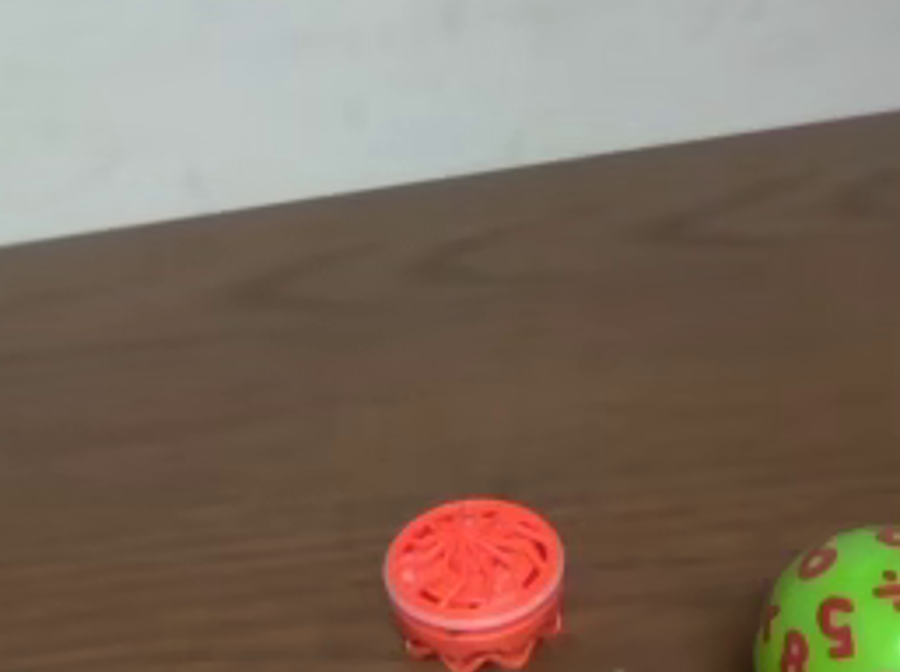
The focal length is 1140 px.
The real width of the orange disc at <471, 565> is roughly 5 cm.
